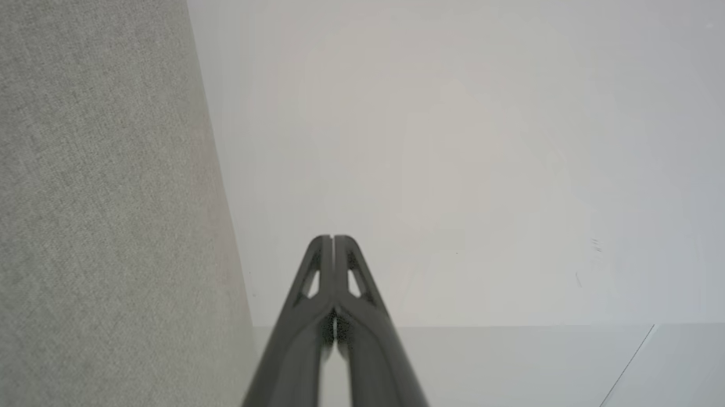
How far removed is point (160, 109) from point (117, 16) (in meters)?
0.068

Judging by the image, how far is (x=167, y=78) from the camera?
0.905ft

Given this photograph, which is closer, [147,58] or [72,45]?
[72,45]

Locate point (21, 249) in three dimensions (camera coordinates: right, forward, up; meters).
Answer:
(-0.144, 0.150, -0.020)

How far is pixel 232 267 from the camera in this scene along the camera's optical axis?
45.1 cm

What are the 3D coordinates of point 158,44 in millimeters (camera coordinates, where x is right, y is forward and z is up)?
(-149, 262, 115)

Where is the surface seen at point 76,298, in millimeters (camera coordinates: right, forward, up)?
(-142, 181, -47)

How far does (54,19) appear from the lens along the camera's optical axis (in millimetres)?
162

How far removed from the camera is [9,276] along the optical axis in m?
0.145

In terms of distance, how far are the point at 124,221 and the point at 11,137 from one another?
0.085 m

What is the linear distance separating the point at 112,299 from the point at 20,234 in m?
0.072

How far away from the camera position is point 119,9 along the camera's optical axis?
0.213 metres

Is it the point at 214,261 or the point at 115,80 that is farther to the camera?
the point at 214,261

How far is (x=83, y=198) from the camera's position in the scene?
0.185 meters

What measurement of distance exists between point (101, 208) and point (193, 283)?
130 millimetres

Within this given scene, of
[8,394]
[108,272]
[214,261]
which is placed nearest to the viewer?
[8,394]

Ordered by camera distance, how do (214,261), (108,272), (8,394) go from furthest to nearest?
(214,261) → (108,272) → (8,394)

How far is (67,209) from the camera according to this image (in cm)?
17.5

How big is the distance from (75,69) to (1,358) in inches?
5.29

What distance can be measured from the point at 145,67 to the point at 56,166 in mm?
106

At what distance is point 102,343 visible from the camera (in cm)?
20.0

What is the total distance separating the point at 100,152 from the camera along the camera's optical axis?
0.649ft

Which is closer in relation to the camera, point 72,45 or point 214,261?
point 72,45
